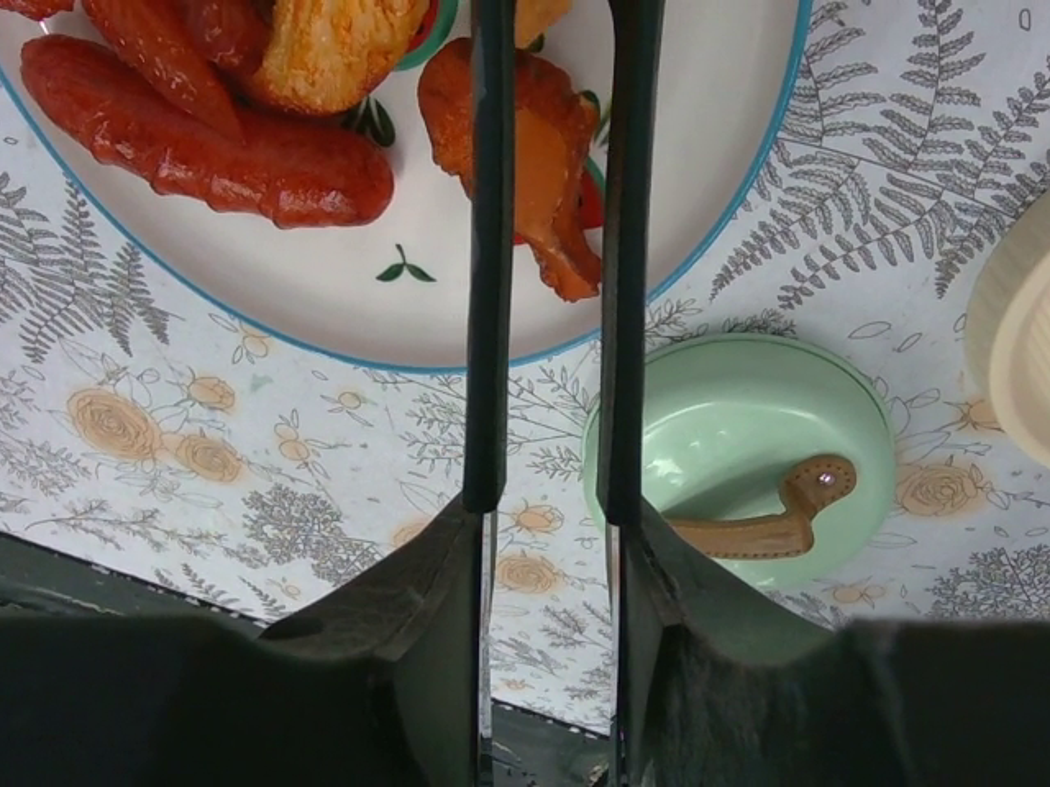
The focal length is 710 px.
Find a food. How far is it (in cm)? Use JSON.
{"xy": [304, 176], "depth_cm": 17.9}
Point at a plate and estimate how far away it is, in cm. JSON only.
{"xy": [309, 282], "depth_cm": 22.7}
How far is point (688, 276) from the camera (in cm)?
21.9
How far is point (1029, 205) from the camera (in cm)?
19.1
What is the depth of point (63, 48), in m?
0.174
